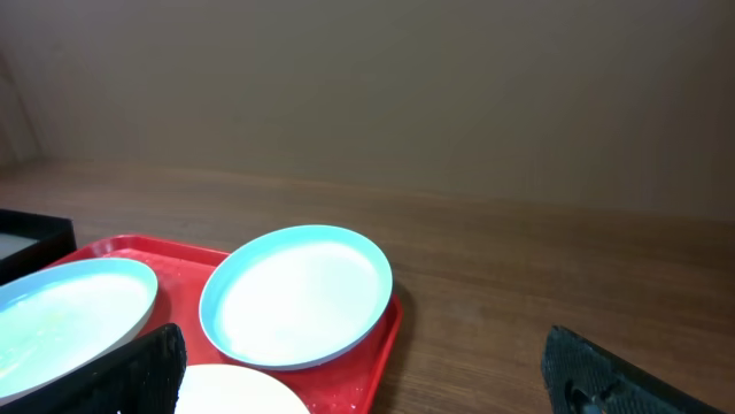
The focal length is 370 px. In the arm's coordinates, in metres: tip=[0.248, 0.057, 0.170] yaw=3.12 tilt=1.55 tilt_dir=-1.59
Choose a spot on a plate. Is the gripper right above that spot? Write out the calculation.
Plate: pixel (296, 292)
Where the gripper would land: below the picture
Error right in the picture ≈ -0.074 m
Error up in the picture ≈ 0.236 m
Picture right, in the arm's axes = (cos(yaw), sin(yaw)) = (cos(3.12), sin(3.12)) = (-1.000, 0.022)
Picture up, in the arm's axes = (-sin(yaw), cos(yaw)) = (-0.022, -1.000)
Move = error right × picture right + error up × picture up = -0.074 × (-1.000, 0.022) + 0.236 × (-0.022, -1.000) = (0.069, -0.238) m
Target = tip + move = (0.248, 0.057) + (0.069, -0.238) = (0.317, -0.181) m
Length of the move = √(0.069² + (-0.238)²) = 0.248 m
Lined up (within 0.02 m)? 0.248 ≥ 0.02, so no
